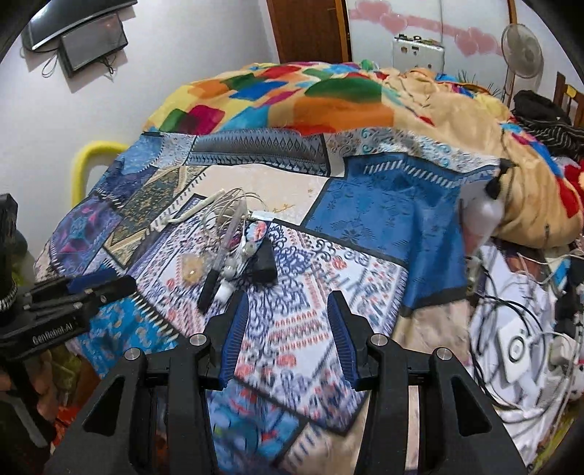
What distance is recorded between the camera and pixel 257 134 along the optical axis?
40.7cm

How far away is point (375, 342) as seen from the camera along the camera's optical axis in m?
0.072

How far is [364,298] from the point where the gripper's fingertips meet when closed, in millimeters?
101

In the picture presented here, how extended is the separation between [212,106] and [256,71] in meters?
0.362

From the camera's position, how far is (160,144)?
1.965 ft

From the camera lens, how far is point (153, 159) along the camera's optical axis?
601 mm

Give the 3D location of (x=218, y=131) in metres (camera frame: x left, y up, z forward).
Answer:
(0.162, 0.272, 0.490)

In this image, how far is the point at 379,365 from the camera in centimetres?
6.2

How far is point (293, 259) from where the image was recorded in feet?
0.777

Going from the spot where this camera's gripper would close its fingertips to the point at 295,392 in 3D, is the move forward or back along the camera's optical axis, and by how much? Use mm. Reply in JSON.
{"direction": "forward", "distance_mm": 30}

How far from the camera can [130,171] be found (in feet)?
1.813

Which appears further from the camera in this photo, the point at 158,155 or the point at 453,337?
the point at 158,155

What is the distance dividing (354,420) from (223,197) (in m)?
0.286

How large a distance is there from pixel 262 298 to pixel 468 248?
0.989 feet

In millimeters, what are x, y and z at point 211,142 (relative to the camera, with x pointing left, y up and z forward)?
(178, 243, 494)

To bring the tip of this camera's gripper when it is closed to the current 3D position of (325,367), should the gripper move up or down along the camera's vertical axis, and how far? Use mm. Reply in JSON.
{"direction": "down", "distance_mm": 69}

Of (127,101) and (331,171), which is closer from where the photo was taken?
(331,171)

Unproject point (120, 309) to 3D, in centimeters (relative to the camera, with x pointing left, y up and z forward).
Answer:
(22.3, -9.1, 23.6)

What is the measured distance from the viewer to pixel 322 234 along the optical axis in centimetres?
24.7

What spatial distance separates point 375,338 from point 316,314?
127 millimetres

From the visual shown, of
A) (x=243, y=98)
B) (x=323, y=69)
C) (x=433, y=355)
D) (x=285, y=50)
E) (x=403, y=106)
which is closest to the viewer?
(x=433, y=355)

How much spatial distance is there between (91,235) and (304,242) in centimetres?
44.4

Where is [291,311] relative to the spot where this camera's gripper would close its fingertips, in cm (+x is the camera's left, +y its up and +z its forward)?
(-0.5, -2.8, 7.4)

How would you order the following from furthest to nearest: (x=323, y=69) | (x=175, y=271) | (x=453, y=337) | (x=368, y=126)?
(x=323, y=69) > (x=368, y=126) > (x=175, y=271) > (x=453, y=337)

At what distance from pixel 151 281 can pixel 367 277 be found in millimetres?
260

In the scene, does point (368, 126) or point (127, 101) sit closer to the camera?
point (368, 126)

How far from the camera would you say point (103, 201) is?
0.395 m
